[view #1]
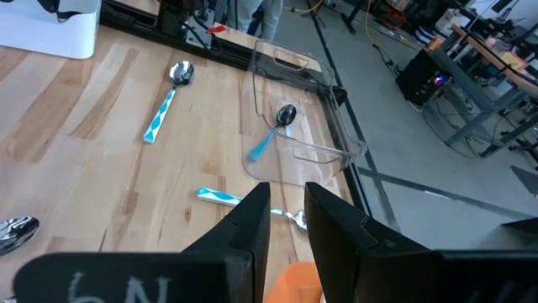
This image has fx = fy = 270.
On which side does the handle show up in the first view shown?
left

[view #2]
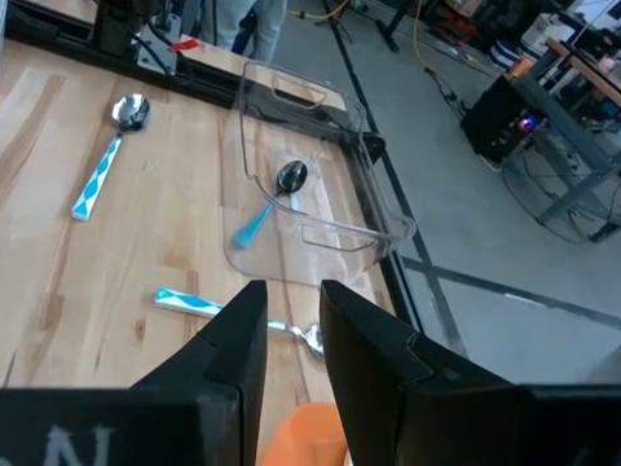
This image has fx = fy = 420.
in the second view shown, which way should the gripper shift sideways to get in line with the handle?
left

